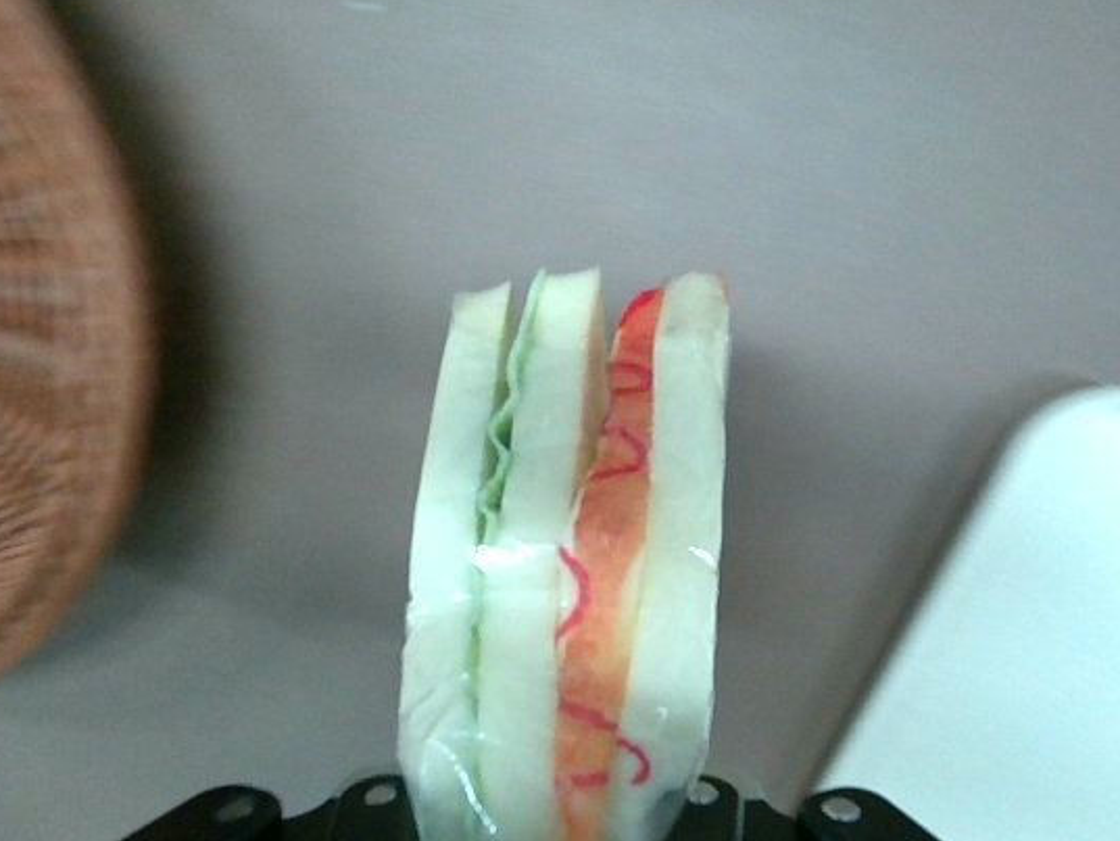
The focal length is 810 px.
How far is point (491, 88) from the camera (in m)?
0.249
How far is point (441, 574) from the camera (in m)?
0.119
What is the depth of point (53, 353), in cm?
26.7
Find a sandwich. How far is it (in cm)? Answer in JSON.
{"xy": [568, 518], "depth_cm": 12.0}
